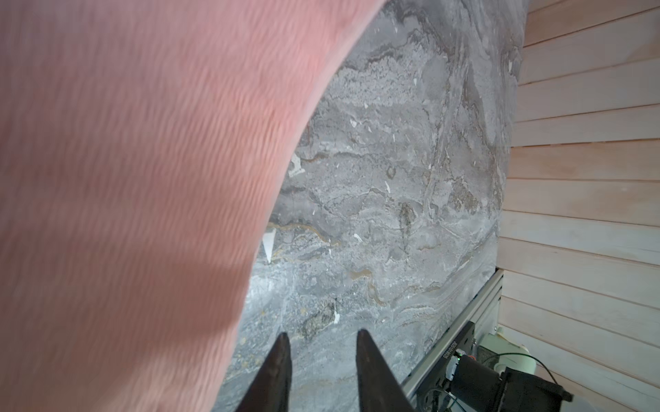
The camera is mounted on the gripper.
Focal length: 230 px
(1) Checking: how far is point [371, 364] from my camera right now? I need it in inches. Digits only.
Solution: 3
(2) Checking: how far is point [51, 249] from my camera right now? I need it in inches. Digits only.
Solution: 3
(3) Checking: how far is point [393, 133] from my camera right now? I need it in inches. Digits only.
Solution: 8
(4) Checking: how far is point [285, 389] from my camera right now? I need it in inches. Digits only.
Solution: 3
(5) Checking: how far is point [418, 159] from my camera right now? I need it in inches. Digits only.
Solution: 10
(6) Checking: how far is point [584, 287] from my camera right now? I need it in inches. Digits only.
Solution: 19
